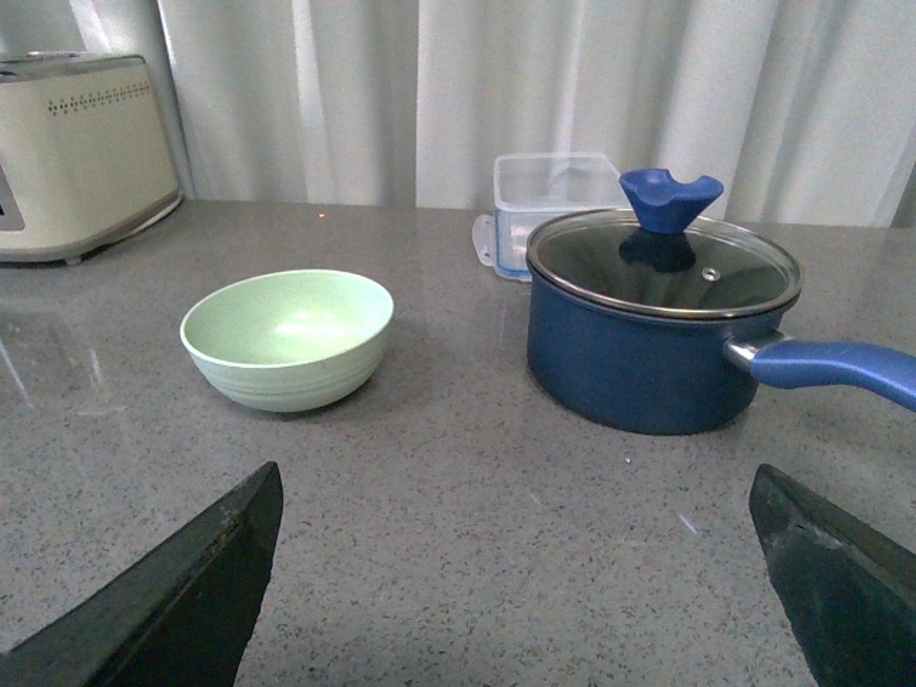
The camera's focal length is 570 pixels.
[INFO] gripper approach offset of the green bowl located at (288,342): 28.9 centimeters
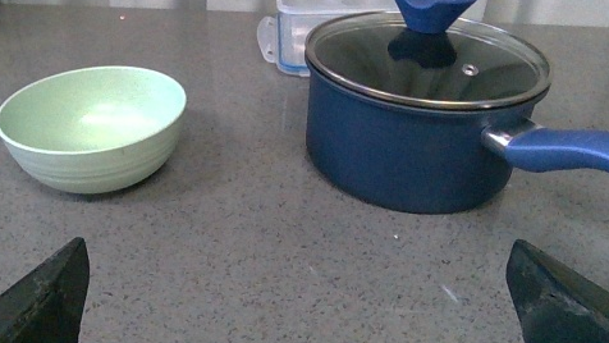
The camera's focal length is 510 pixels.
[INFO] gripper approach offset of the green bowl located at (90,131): 28.8 centimeters
